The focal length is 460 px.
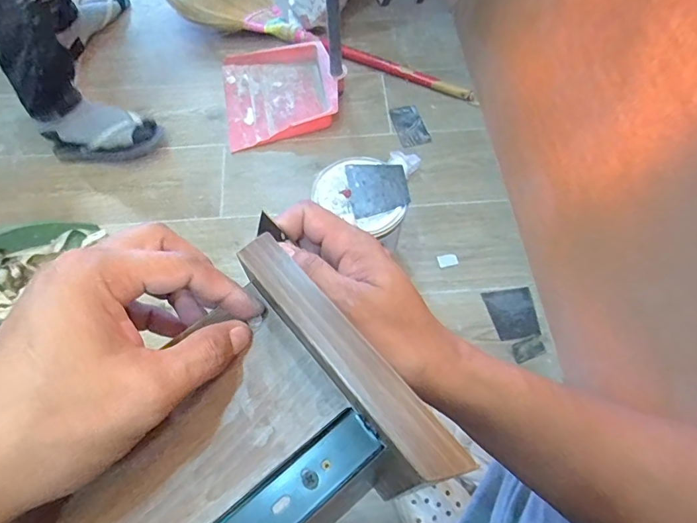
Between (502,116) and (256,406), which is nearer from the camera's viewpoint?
(256,406)

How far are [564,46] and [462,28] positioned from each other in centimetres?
45.1

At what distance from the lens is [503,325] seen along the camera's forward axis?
2.892 feet

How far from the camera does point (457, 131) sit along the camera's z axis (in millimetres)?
1093

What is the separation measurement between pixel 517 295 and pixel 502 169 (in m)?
0.292

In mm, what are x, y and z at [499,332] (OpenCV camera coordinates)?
(284, 134, 875)

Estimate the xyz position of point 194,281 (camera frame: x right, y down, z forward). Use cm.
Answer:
(-7.3, 1.0, 21.2)

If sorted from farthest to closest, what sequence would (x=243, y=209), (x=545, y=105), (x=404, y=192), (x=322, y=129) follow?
(x=322, y=129), (x=243, y=209), (x=545, y=105), (x=404, y=192)

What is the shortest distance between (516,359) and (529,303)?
0.117 metres

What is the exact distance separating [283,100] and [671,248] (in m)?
0.866

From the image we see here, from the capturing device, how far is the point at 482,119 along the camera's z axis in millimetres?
1096

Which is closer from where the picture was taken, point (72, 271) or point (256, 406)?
point (72, 271)

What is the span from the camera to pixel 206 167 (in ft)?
3.379

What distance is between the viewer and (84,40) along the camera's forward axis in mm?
1219

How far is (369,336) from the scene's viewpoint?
0.813 ft

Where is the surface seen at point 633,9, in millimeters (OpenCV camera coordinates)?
(390, -346, 642)

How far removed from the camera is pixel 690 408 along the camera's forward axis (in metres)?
0.614

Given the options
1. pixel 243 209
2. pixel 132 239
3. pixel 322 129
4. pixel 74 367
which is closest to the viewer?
pixel 74 367

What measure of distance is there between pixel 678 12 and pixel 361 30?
830 millimetres

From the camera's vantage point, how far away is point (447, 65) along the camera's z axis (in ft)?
3.794

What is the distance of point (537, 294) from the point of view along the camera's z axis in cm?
89.5

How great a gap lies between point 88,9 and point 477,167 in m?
1.107

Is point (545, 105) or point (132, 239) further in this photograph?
point (545, 105)
